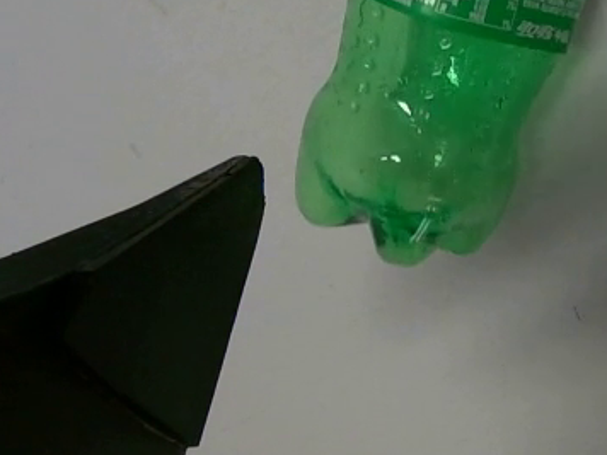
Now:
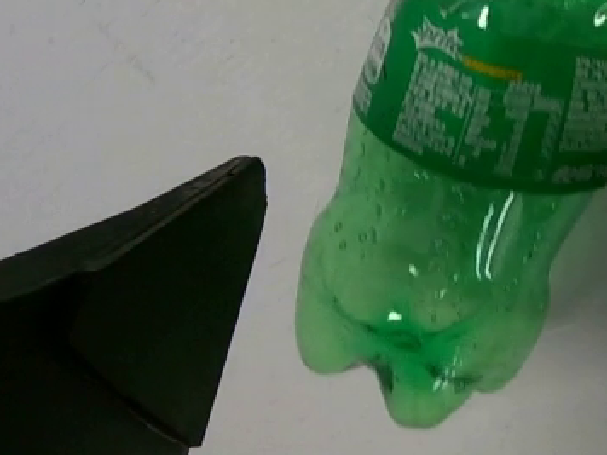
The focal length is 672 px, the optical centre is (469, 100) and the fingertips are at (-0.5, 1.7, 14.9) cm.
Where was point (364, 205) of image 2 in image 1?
[359, 66]
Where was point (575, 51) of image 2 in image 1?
out of view
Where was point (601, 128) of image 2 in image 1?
out of view
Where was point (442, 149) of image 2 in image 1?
out of view
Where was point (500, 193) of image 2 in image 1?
[474, 39]
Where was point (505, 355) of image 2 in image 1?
[477, 205]
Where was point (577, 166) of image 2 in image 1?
[538, 24]
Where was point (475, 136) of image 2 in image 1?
out of view
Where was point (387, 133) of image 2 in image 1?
out of view
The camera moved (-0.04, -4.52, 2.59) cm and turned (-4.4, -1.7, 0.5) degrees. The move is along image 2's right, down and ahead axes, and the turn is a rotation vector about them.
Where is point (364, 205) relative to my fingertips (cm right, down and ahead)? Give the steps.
Same point in image 1: (359, 66)
Lens distortion: small
Corrected for the turn = (359, 66) rotated by (4.4, 1.7, -0.5) degrees = (378, 15)
Parallax in y = 15 - 205 = -190 px
Pixels from centre = 15 - 100 = -85 px
Depth = (focal length * move down - pixels from centre * move ahead) / parallax = (672 * (-4.52) - (-85) * 2.59) / (-190) = (-3037.44 - (-220.15)) / (-190) = -2817.29 / (-190) = 14.8 cm
Right of the camera = (x - centre x) * depth / focal length = (364 - 469) * 14.8 / 672 = -2.3 cm
Down from the camera = (y - centre y) * depth / focal length = (205 - 100) * 14.8 / 672 = 2.3 cm
Offset = (right, down, depth) - fingertips = (-2.3, 2.3, 14.8) - (-0.5, 1.7, 14.9) = (-1.8, 0.6, -0.1) cm
Would closing now pinch that exact spot? yes
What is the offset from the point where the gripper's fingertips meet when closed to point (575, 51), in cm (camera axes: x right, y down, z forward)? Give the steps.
Same point in image 1: out of view, so can't triangulate
Estimated depth: about 13.1 cm
Right of the camera = (x - centre x) * depth / focal length = (575 - 469) * 13.1 / 672 = 2.1 cm
Down from the camera = (y - centre y) * depth / focal length = (51 - 100) * 13.1 / 672 = -1.0 cm
Offset = (right, down, depth) - fingertips = (2.1, -1.0, 13.1) - (-0.5, 1.7, 14.9) = (2.6, -2.7, -1.8) cm
Would closing now pinch that exact spot? no
